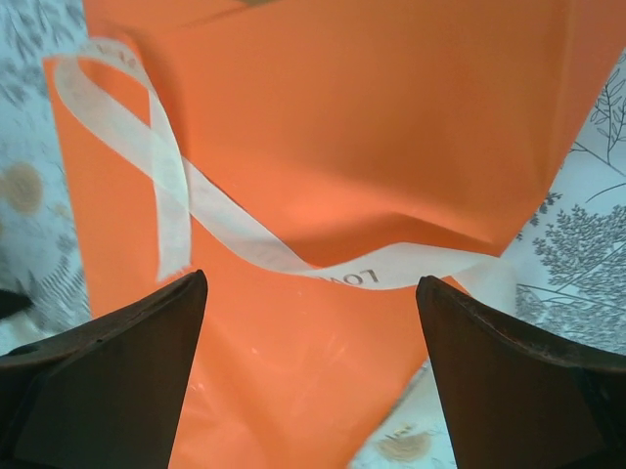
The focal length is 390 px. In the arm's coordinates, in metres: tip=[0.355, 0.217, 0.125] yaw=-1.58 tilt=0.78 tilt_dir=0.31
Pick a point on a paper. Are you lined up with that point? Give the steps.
Paper: at (323, 127)
Where the gripper would land, going straight down: (346, 252)
Gap right in the image: about -0.011 m
Gap up in the image: about 0.066 m
Image right, in the arm's axes = (cos(yaw), sin(yaw)) = (cos(-1.58), sin(-1.58)) = (-0.009, -1.000)
Image up, in the arm's axes = (-sin(yaw), cos(yaw)) = (1.000, -0.009)
Move = gap right * image right + gap up * image up = -0.011 * (-0.009, -1.000) + 0.066 * (1.000, -0.009) = (0.066, 0.010) m
New position = tip + move = (0.355, 0.217) + (0.066, 0.010) = (0.421, 0.227) m
Length of the move = sqrt(0.066^2 + 0.010^2) = 0.067 m
Lined up (within 0.02 m)? 0.067 >= 0.02, so no
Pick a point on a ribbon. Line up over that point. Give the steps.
Ribbon: at (235, 230)
Where the gripper would land, going straight down: (346, 252)
Gap right in the image: about -0.066 m
Gap up in the image: about 0.009 m
Image right, in the arm's axes = (cos(yaw), sin(yaw)) = (cos(-1.58), sin(-1.58)) = (-0.009, -1.000)
Image up, in the arm's axes = (-sin(yaw), cos(yaw)) = (1.000, -0.009)
Move = gap right * image right + gap up * image up = -0.066 * (-0.009, -1.000) + 0.009 * (1.000, -0.009) = (0.010, 0.066) m
New position = tip + move = (0.355, 0.217) + (0.010, 0.066) = (0.365, 0.283) m
Length of the move = sqrt(0.010^2 + 0.066^2) = 0.067 m
Lined up before moving (within 0.02 m)? 0.067 >= 0.02, so no
